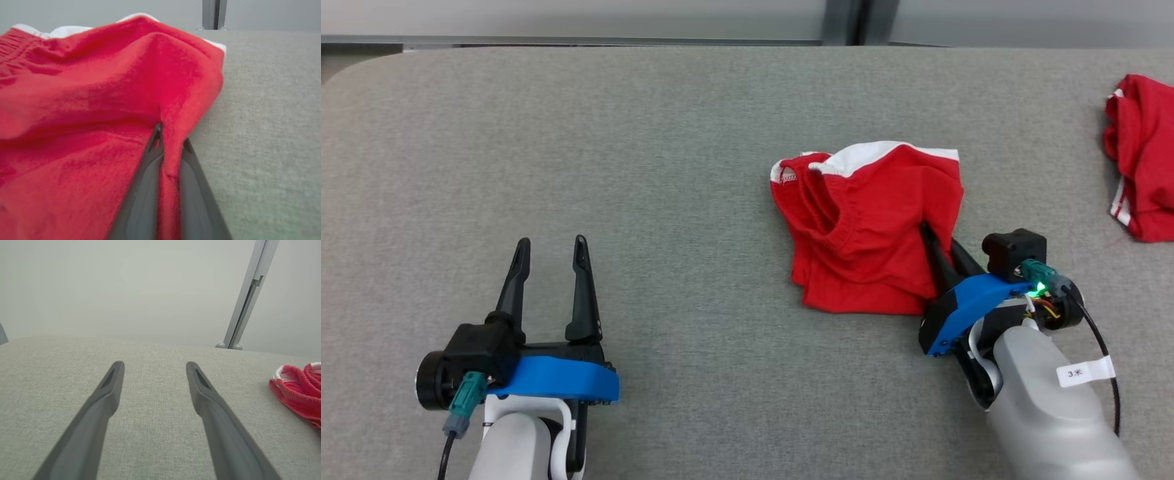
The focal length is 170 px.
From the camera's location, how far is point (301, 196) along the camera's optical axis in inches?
2.77

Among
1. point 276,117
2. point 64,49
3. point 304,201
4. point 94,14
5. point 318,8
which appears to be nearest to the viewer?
point 304,201

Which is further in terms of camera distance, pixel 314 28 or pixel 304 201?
pixel 314 28

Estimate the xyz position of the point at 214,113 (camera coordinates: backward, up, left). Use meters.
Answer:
(-0.109, 0.005, -0.036)

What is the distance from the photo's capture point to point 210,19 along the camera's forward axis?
0.440 metres

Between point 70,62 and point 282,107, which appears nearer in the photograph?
point 282,107

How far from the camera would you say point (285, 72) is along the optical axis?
12.6cm

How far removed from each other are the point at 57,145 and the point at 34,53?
8.7 centimetres

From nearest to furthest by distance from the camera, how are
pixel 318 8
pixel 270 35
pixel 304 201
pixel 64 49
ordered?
pixel 304 201
pixel 64 49
pixel 270 35
pixel 318 8

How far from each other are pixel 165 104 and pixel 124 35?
0.207 ft

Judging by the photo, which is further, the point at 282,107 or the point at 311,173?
the point at 282,107

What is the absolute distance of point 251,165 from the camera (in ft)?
0.273

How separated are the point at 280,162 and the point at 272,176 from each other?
0.010 meters

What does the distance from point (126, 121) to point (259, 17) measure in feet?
1.564

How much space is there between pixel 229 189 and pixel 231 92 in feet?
0.237

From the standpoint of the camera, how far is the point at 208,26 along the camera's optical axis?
0.456m

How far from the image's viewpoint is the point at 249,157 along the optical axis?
0.086 meters

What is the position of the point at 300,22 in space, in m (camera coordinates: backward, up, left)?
(-0.369, 0.245, -0.349)

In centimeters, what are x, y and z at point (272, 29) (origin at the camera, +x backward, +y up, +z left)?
(-40.1, 24.0, -29.5)

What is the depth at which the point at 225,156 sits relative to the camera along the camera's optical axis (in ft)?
0.291

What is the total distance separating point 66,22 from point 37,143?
650 mm

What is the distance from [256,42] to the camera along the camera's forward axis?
169mm

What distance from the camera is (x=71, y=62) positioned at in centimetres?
13.4
